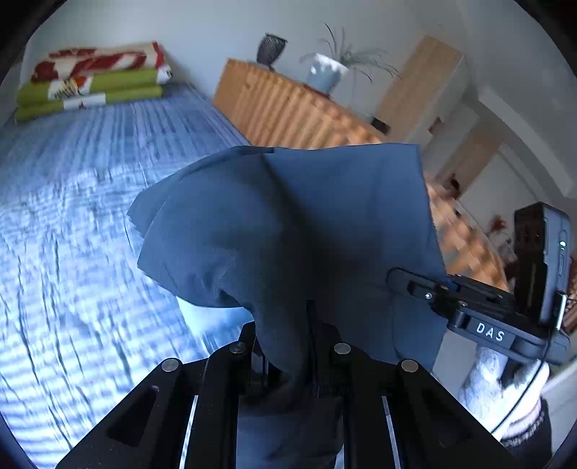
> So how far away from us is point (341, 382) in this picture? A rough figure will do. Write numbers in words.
Six centimetres.
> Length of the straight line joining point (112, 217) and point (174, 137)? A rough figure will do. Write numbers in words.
Forty-two centimetres.
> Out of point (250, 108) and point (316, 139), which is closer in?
Point (316, 139).
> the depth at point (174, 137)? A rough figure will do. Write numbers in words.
Sixty-one centimetres.
